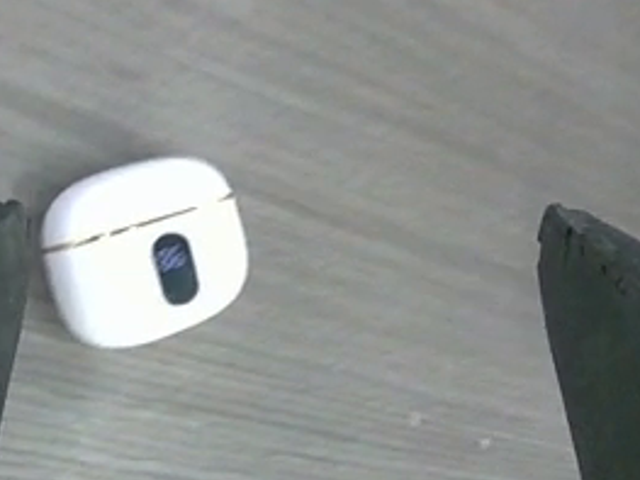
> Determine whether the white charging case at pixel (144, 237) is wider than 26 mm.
Yep
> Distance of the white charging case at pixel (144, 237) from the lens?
237 mm.
